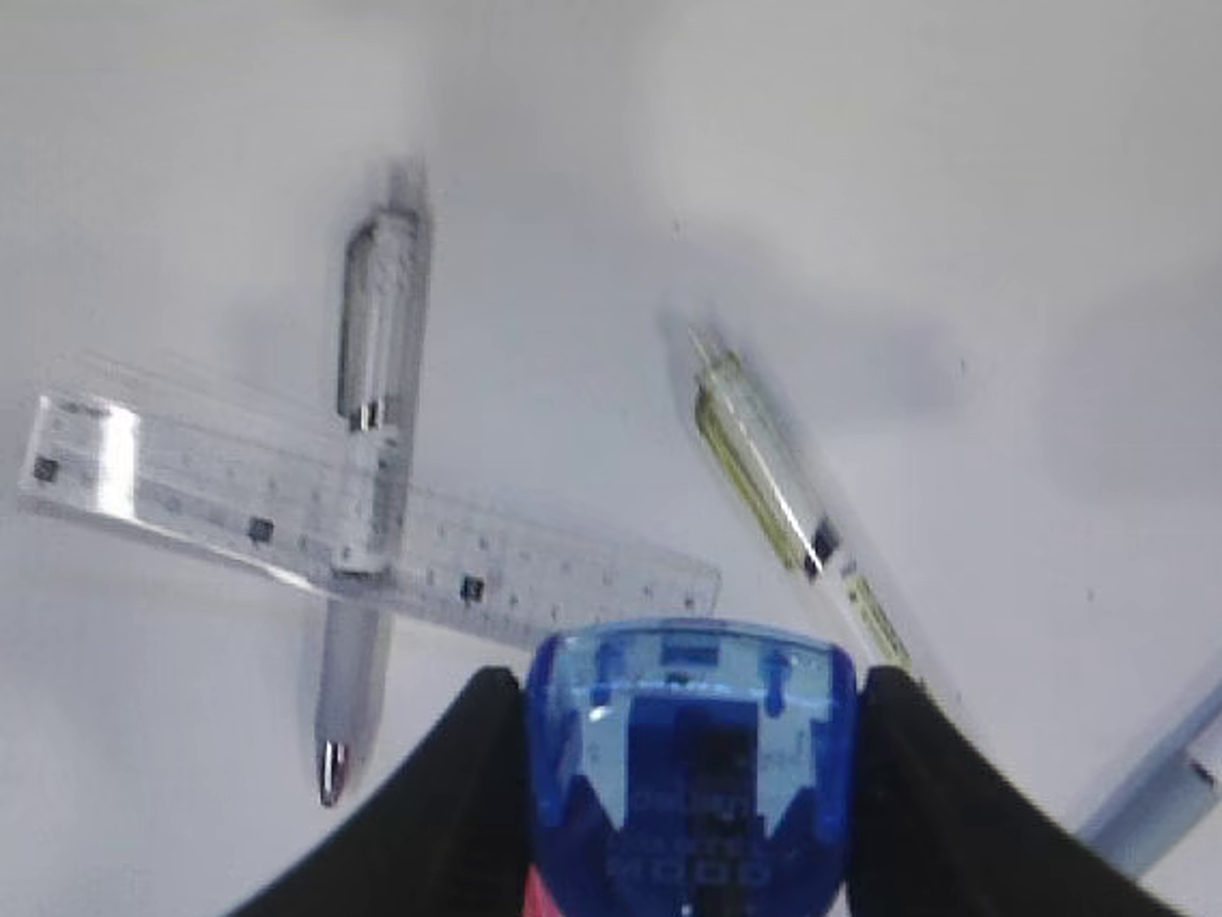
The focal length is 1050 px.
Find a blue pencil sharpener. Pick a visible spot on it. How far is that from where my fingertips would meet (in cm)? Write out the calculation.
Where the fingertips would meet: pixel (682, 696), depth ~ 12.1 cm
Blue pencil sharpener: pixel (689, 810), depth ~ 10.8 cm
Forward = object depth - fingertip depth = 10.8 - 12.1 = -1.3 cm
Right of the fingertips ~ 0.1 cm
Down from the fingertips ~ 0.9 cm
Straight-line distance = sqrt(forward**2 + right**2 + down**2) = sqrt((-1.3)**2 + 0.1**2 + 0.9**2) = 1.6 cm
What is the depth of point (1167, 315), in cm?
23.8
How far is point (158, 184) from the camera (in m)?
0.263
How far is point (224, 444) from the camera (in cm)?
25.4
